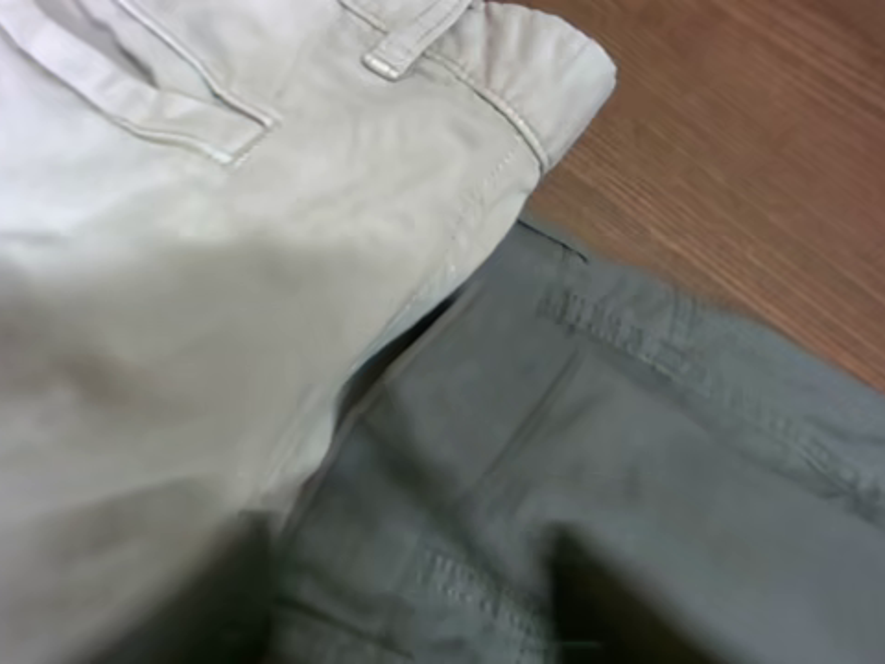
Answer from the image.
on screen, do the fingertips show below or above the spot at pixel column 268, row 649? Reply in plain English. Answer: In the image, the fingertips are above the spot at pixel column 268, row 649.
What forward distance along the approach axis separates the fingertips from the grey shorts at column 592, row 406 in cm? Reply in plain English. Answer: Around 12.2 cm forward.
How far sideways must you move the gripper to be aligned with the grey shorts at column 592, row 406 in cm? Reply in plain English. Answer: Should be 6.7 cm right.
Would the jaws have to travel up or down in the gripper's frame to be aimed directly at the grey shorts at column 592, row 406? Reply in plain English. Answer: You'd move down.
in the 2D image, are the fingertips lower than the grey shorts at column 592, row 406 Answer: Yes.
